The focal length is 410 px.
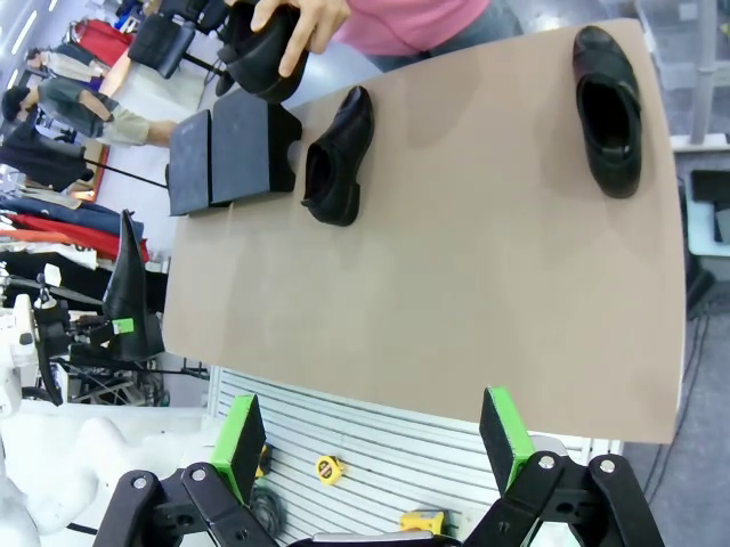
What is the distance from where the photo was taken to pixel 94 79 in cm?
361.7

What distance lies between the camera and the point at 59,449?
4.661 feet

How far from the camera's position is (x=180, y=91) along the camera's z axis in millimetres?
3256

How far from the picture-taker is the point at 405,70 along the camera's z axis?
2.299ft

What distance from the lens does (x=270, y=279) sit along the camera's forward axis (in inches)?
32.74

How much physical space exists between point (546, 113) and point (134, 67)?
3.655m

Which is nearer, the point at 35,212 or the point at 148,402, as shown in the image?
the point at 35,212

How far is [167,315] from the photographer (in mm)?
1100

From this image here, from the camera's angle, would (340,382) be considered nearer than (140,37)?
Yes

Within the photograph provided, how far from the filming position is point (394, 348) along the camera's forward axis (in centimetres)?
62.7

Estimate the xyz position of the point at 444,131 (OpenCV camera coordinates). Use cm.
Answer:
(12.6, -24.4, 63.2)

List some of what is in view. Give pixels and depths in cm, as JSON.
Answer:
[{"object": "stand", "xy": [245, 141], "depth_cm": 81.9}]

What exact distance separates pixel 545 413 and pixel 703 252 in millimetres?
994

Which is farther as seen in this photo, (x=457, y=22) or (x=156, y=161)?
(x=156, y=161)

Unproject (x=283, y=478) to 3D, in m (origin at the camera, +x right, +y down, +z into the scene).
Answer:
(-0.199, 0.470, 0.914)

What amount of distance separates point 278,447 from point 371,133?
73.5cm

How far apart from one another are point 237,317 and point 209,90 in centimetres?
321.5

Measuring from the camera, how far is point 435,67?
66.1 cm
